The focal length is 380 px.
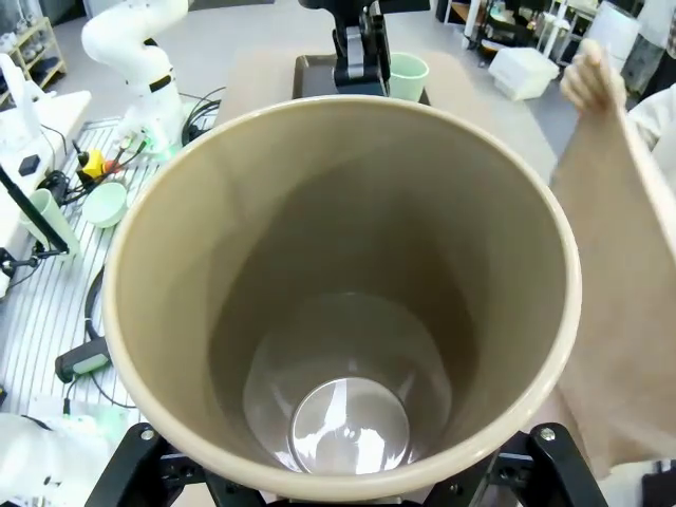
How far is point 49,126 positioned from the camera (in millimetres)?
846

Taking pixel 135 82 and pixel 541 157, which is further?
pixel 541 157

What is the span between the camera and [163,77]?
0.729m

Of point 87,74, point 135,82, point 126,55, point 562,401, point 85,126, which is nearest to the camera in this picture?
point 562,401

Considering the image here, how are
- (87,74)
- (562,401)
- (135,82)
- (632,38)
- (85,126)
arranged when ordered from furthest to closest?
1. (87,74)
2. (632,38)
3. (85,126)
4. (135,82)
5. (562,401)

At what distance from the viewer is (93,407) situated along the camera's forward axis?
53.9 cm

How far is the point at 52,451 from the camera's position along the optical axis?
0.355m

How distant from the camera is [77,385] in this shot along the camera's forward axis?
56.4 cm

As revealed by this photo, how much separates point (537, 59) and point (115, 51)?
2.528 m

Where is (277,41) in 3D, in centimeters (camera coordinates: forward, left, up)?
(258.6, 50.5, 169.8)

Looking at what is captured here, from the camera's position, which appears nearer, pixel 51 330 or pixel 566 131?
pixel 51 330

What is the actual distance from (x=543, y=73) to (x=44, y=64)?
3968 millimetres

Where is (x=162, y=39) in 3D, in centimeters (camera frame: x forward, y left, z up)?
(266.5, 156.4, 192.8)

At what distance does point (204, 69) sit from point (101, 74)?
3.155 ft

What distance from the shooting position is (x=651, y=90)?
7.753 feet

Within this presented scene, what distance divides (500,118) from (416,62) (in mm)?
1889

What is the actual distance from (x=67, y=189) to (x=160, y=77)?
0.351 m

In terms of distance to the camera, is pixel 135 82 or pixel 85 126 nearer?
pixel 135 82

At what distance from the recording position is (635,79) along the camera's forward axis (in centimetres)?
247.1

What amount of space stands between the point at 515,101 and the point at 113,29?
248.9 centimetres

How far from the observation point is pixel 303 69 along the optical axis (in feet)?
2.679

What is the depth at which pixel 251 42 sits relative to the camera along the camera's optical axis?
101.54 inches

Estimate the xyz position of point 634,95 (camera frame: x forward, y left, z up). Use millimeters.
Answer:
(2608, -2739, 1570)
